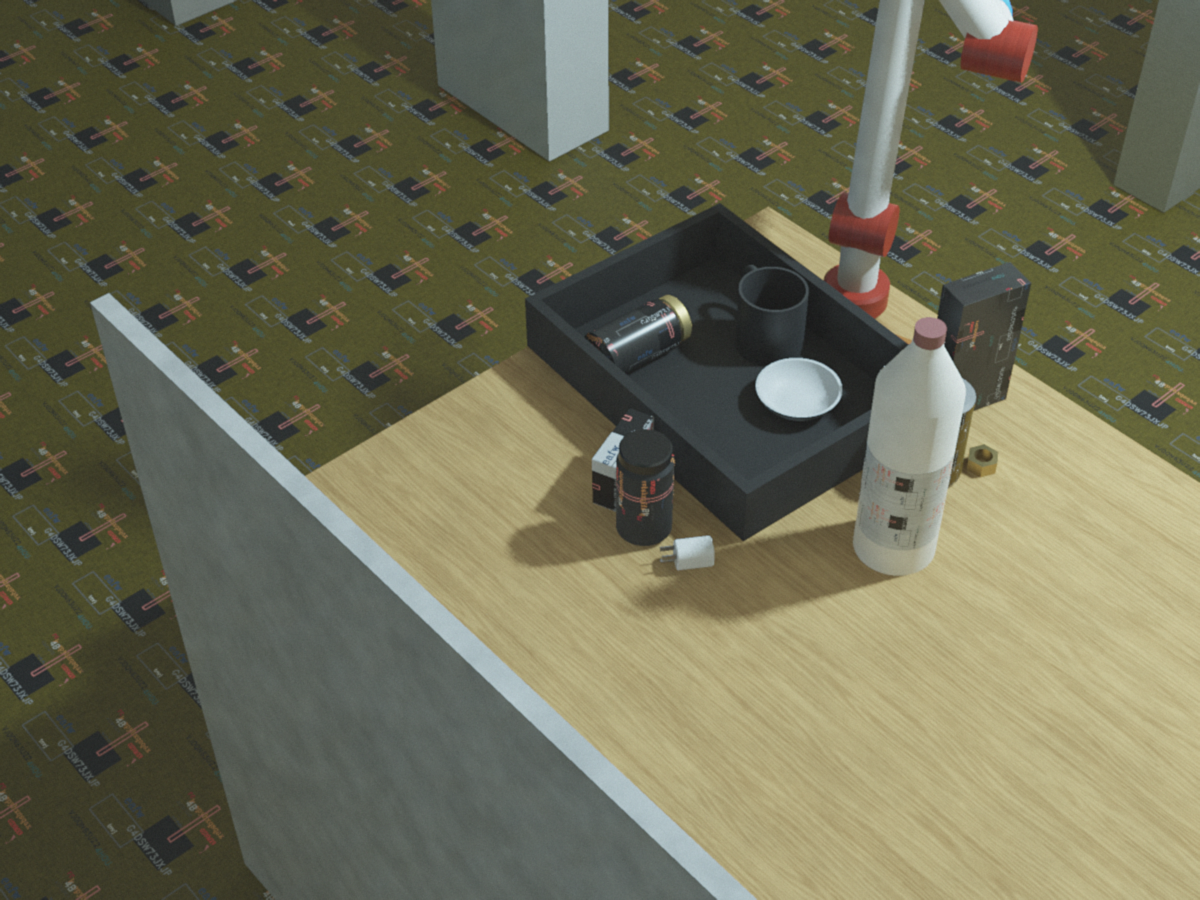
Measured from the camera, the closer of the jar at column 643, row 333 and the bottle at column 909, row 454 is the bottle.
distance from the nut at column 982, row 455 to the jar at column 643, row 333 is roughly 1.4 ft
When the point at column 695, row 563 and the point at column 62, row 237 are compared by distance to the camera, the closer is the point at column 695, row 563.
